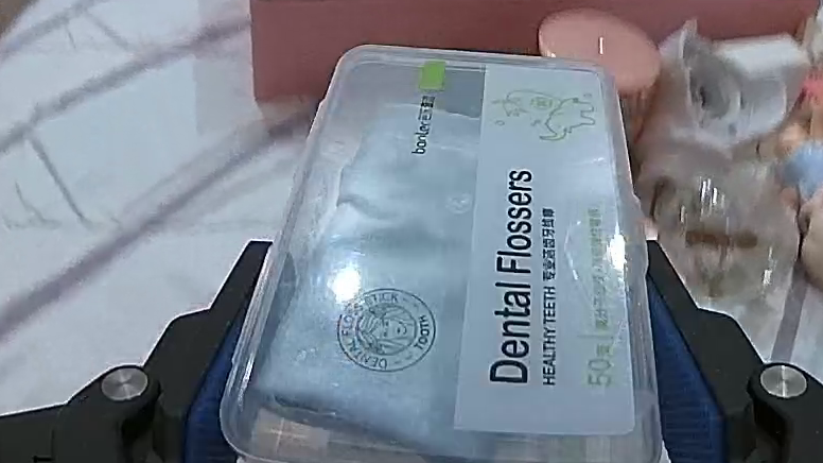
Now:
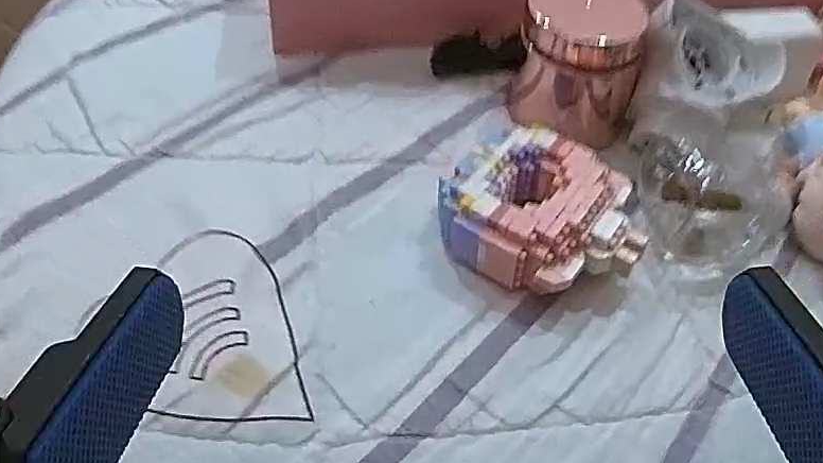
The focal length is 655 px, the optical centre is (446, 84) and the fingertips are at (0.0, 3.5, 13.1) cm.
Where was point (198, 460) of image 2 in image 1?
out of view
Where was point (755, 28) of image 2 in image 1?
[750, 60]
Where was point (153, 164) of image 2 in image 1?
[144, 238]
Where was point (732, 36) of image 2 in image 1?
[731, 71]
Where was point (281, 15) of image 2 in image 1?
[267, 62]
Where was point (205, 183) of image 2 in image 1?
[206, 258]
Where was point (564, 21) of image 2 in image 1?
[579, 64]
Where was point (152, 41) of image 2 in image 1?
[120, 91]
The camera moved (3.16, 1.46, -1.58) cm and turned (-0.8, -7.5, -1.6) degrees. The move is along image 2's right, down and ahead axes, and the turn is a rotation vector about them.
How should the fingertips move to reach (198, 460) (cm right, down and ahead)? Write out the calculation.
Match in image 1: out of view, so can't triangulate
Depth: about 13.3 cm
Right of the camera: about -6.1 cm
Down from the camera: about 9.2 cm
From the fingertips = (right, down, depth) - fingertips = (-6.1, 9.2, 13.3) - (0.0, 3.5, 13.1) = (-6.1, 5.7, 0.2) cm
Would closing now pinch that exact spot? no
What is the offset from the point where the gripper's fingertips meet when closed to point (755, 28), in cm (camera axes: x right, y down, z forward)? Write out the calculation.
Match in image 1: (750, 60)
Lens distortion: large, but it mostly cancels out here
Corrected for the turn = (750, 60) rotated by (0.8, 7.5, 1.6) degrees = (863, 59)
Disparity in x = 863 - 755 = 108 px
Pixels from centre = 863 - 446 = 417 px
Depth = (focal length * move right - pixels from centre * move ahead) / disparity = (655 * 3.16 - 417 * (-1.58)) / 108 = (2069.8 - (-658.86)) / 108 = 2728.66 / 108 = 25.3 cm
Right of the camera: about 13.0 cm
Down from the camera: about -2.4 cm
From the fingertips = (right, down, depth) - fingertips = (13.0, -2.4, 25.3) - (0.0, 3.5, 13.1) = (13.0, -5.9, 12.2) cm
Would closing now pinch that exact spot? no
